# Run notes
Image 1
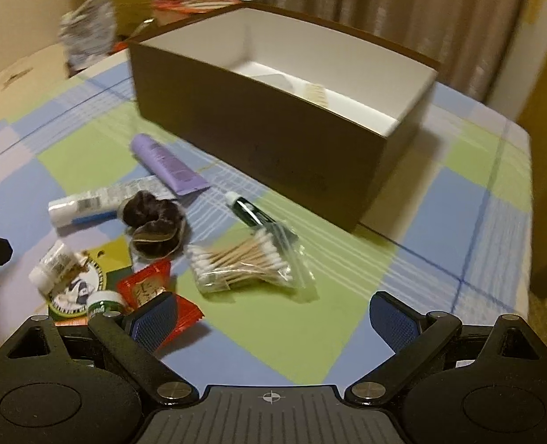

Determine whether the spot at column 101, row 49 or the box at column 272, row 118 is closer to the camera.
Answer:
The box at column 272, row 118.
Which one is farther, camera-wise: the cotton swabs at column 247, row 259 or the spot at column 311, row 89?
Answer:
The spot at column 311, row 89.
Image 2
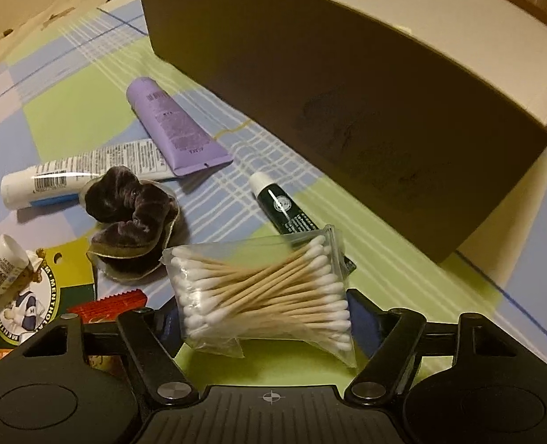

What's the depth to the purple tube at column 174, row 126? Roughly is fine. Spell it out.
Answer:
Twenty-two centimetres.
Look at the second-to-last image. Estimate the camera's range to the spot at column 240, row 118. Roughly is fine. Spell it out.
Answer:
Thirty-one centimetres.
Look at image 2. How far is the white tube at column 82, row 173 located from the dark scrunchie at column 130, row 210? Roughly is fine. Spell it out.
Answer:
Six centimetres.
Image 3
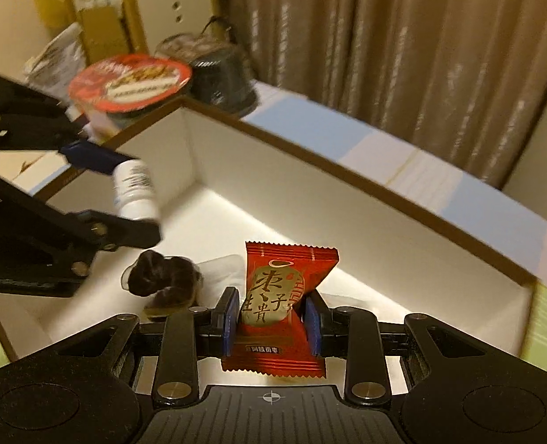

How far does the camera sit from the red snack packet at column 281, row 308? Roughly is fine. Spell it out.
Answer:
Thirteen centimetres.
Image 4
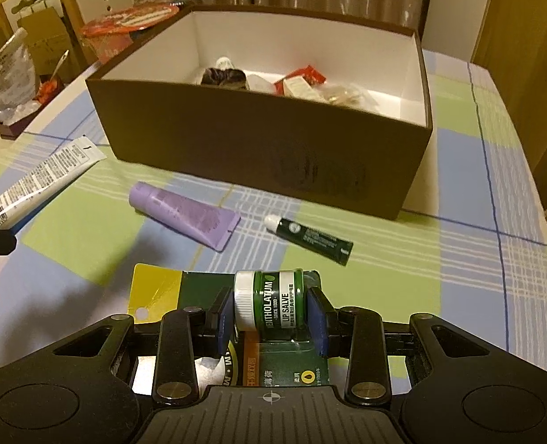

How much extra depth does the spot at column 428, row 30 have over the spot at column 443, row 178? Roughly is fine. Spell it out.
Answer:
Seventy-three centimetres.
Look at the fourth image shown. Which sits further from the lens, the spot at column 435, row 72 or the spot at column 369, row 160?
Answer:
The spot at column 435, row 72.
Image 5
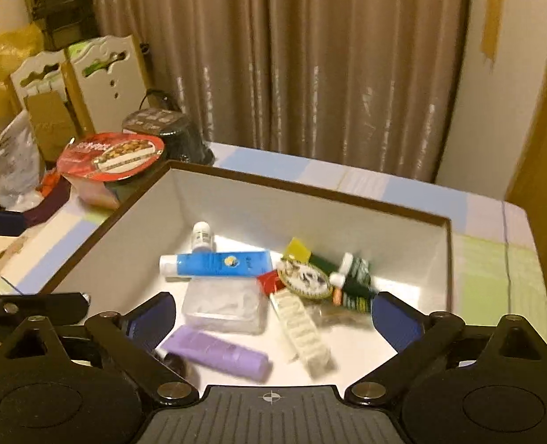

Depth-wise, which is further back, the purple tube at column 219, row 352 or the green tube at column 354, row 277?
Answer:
The green tube.
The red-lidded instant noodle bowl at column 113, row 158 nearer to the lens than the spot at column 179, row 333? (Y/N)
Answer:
N.
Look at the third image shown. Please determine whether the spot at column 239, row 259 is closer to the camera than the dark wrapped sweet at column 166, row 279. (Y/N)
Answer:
N.
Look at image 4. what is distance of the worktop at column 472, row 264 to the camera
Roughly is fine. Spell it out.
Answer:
Twenty-eight centimetres.
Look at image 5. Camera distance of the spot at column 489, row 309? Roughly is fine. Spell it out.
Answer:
Thirty-four centimetres.
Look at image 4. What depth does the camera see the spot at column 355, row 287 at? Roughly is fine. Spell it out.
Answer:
Twenty-seven centimetres.
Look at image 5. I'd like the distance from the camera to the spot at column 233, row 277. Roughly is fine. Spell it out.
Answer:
Thirty-nine centimetres.
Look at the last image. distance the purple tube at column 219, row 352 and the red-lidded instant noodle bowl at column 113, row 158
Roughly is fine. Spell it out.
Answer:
Thirty-four centimetres.
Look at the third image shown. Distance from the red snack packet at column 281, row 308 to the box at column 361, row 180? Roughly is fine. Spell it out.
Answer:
Thirteen centimetres.
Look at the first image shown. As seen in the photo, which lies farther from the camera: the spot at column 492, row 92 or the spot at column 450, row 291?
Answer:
The spot at column 492, row 92.
